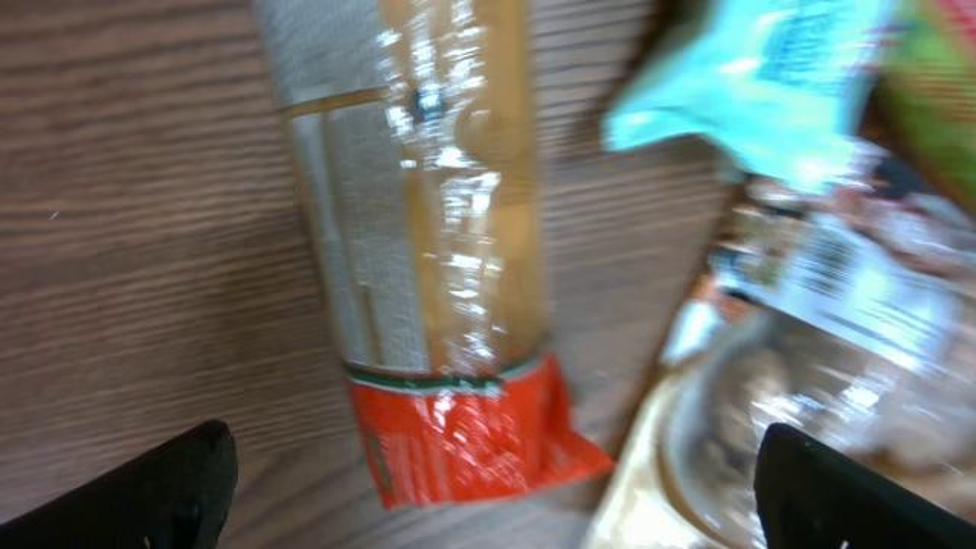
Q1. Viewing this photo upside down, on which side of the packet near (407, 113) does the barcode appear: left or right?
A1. Left.

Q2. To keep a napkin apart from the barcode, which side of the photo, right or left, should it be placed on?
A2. Left.

